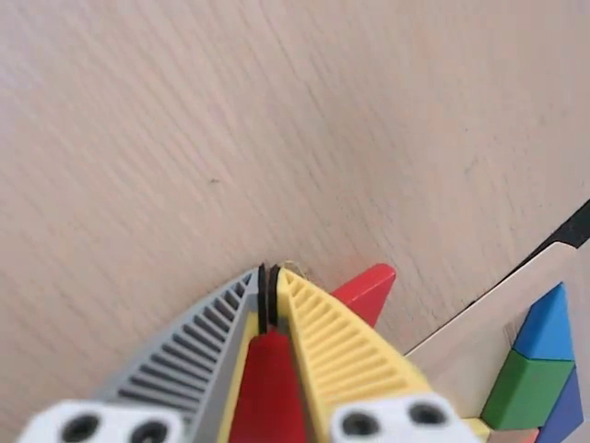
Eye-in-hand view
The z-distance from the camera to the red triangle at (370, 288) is 13.6 cm.
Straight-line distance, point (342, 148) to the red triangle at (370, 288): 4.6 cm.
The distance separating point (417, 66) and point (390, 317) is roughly 8.7 cm.
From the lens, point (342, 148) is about 12.7 cm away.
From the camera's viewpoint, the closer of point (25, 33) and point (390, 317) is point (25, 33).
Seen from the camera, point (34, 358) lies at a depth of 10.8 cm.
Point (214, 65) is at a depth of 10.5 cm.
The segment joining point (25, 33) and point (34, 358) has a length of 7.8 cm.
